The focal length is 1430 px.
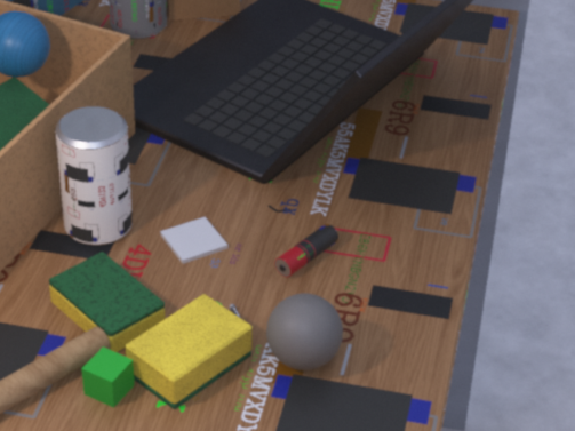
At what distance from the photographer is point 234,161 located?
1.476m

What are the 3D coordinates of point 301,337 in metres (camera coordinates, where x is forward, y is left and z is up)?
(1.216, -0.012, -0.104)

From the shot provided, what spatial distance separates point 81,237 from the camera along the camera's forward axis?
4.515 ft

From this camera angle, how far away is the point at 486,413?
2.289m

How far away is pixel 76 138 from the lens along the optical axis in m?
1.312

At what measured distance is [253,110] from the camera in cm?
154.7

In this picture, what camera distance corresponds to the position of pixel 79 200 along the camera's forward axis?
1348mm

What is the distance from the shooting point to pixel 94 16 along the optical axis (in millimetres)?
1715

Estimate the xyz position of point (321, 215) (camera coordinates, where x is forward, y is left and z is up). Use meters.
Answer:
(1.430, -0.034, 0.000)

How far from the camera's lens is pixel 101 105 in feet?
4.732

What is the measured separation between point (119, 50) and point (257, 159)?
17.9cm

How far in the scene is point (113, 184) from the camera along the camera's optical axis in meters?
1.343

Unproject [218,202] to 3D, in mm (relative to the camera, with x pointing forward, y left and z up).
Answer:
(1441, 69, 13)
